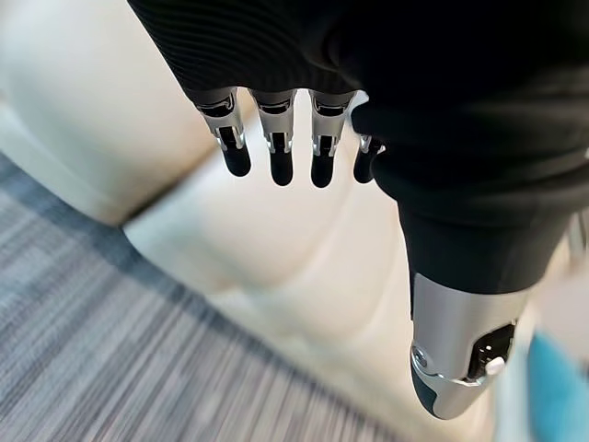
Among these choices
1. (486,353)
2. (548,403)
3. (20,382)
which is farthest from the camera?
(548,403)

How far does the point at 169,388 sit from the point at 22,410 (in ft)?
0.732

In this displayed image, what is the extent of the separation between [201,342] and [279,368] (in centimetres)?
24.2

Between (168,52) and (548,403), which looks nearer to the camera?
(168,52)

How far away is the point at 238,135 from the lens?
154 millimetres

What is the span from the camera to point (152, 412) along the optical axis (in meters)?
0.553

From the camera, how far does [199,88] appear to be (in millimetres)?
91

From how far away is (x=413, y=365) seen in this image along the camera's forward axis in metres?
0.080

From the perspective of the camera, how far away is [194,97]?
4.09 inches

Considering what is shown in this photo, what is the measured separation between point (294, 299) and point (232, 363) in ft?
1.227

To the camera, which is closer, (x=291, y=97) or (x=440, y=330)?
(x=440, y=330)

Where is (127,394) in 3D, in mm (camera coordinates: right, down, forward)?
(-317, 290, 530)

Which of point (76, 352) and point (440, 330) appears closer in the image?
point (440, 330)

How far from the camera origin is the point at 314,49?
2.42 inches

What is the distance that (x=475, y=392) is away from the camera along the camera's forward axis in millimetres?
77

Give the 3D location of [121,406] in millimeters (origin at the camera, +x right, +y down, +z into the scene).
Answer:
(-322, 307, 521)

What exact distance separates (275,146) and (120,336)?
0.544m

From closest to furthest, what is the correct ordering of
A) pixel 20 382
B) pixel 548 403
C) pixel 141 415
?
1. pixel 20 382
2. pixel 141 415
3. pixel 548 403

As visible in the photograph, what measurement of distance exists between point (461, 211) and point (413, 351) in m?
0.046

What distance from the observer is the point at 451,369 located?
0.239 feet

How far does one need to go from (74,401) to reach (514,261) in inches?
25.61

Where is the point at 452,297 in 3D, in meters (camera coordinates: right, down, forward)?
(0.033, 0.013, 0.062)

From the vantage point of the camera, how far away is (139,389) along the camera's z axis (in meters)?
0.544
